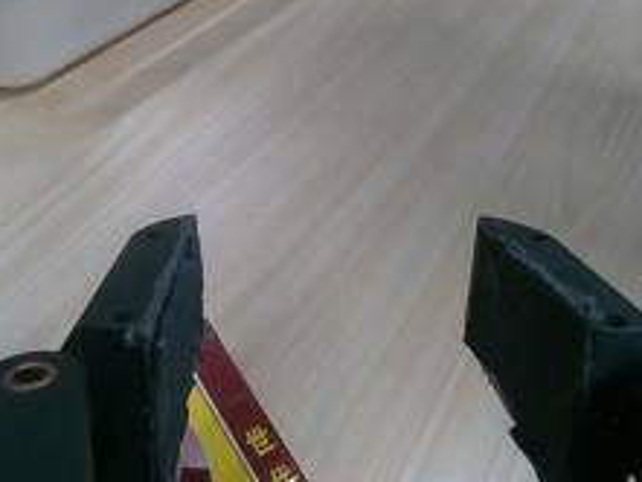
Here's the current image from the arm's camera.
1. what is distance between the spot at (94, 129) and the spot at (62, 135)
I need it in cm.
about 1.2 cm
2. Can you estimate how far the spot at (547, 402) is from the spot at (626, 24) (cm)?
about 38.7 cm
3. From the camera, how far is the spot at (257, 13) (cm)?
about 29.1 cm
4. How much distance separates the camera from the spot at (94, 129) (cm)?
about 22.4 cm
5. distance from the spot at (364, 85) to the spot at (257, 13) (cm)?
about 6.2 cm
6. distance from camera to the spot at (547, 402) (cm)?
about 8.3 cm
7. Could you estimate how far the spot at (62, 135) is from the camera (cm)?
about 21.8 cm
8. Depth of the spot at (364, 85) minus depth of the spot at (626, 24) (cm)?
about -11.4 cm
